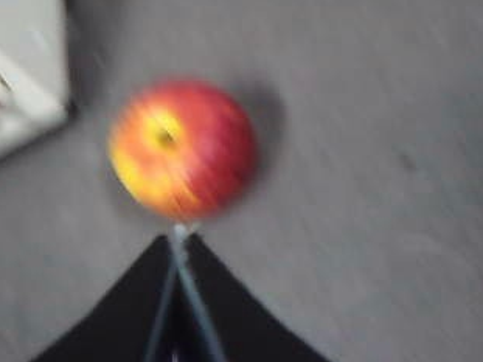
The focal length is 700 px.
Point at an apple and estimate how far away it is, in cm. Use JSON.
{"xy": [184, 148], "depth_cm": 35.2}
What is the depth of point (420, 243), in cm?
32.2
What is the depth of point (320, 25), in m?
0.43
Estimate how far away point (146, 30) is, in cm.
51.1
